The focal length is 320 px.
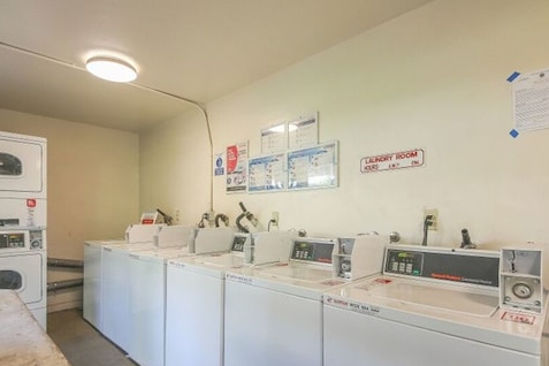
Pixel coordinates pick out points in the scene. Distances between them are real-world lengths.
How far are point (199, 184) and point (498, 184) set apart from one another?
281 cm

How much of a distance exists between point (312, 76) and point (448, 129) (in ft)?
3.64

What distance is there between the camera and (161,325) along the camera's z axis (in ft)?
7.45

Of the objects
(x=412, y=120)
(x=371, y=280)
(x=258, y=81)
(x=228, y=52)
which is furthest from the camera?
(x=258, y=81)

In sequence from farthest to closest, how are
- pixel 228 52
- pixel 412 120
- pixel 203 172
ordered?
1. pixel 203 172
2. pixel 228 52
3. pixel 412 120

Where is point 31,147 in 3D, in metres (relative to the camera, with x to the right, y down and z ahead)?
(-2.38, -0.34, 3.06)

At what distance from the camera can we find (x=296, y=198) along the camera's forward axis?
2560 mm

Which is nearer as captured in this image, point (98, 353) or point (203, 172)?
point (98, 353)

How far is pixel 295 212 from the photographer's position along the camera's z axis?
256 cm

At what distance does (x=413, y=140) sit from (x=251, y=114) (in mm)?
1567

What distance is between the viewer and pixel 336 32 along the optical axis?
2.20 metres

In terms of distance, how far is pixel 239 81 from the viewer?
2979 millimetres

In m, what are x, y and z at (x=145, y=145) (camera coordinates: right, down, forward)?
(-1.92, -0.55, 4.69)

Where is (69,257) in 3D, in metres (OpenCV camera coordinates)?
(-2.71, 0.98, 4.11)

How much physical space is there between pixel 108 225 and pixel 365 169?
3.87 m

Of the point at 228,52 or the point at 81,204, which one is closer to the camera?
the point at 228,52

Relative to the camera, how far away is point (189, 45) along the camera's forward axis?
2.36 m

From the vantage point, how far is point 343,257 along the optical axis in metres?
1.69

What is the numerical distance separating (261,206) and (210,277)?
3.51 feet

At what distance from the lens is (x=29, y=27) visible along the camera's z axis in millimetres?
2068

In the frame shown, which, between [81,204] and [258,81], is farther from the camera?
[81,204]

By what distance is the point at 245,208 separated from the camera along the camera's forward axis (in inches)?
116

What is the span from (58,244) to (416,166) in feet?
14.1
